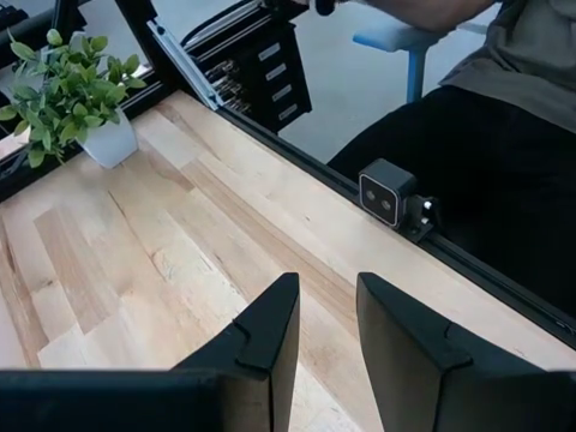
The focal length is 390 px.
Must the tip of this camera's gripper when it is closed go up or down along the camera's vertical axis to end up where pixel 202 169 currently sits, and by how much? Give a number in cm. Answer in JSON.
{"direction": "up", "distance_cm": 7.6}

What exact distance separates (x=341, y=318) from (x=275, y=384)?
0.262m

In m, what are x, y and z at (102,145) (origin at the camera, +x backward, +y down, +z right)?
(-0.488, -0.088, -0.232)

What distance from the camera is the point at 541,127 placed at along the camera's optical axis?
1.835 ft

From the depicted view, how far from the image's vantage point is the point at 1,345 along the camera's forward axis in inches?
14.99

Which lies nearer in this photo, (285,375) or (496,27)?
(285,375)

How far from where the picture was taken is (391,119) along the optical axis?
2.213ft

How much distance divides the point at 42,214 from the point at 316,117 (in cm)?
135.0

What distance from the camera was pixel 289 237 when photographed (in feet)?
1.237

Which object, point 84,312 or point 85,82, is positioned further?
point 85,82

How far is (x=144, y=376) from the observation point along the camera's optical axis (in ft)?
0.115

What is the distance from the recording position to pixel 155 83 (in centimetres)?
60.4

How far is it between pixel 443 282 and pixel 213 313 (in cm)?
19.7

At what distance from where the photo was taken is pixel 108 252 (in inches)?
16.76

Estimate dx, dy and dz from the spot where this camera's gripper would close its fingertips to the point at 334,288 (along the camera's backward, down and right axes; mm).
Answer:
(-222, 42, 28)

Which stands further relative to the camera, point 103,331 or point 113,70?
point 113,70

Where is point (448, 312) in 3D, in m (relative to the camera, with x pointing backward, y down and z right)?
(-0.294, 0.074, 0.123)

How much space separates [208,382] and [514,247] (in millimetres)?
544

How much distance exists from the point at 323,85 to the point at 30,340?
1.696 meters

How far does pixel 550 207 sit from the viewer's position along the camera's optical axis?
50.4 cm

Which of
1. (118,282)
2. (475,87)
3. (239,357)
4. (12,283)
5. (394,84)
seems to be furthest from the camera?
(394,84)

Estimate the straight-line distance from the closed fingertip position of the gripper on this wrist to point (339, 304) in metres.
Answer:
0.220

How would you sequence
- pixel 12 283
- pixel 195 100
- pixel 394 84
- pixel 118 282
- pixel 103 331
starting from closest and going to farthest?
pixel 103 331
pixel 118 282
pixel 12 283
pixel 195 100
pixel 394 84

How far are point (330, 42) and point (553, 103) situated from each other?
66.75 inches

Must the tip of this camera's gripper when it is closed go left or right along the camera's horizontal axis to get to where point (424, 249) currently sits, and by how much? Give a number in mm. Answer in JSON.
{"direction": "right", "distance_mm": 105}

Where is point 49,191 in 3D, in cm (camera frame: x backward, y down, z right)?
(-52.7, -3.3, -32.2)

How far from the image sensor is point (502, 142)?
1.891 ft
